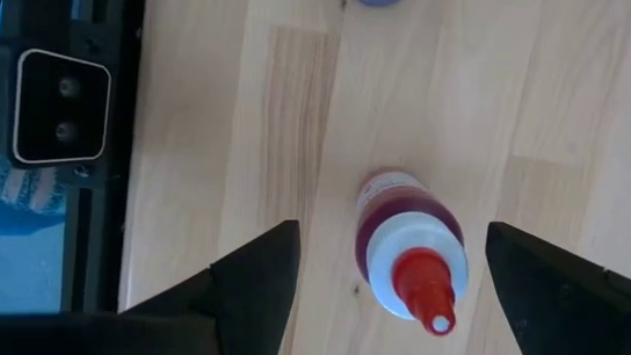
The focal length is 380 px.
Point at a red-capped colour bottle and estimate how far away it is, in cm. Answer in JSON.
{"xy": [412, 259], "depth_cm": 9.4}
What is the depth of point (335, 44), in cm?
18.3
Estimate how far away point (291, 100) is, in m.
0.186
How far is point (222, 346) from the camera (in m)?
0.060
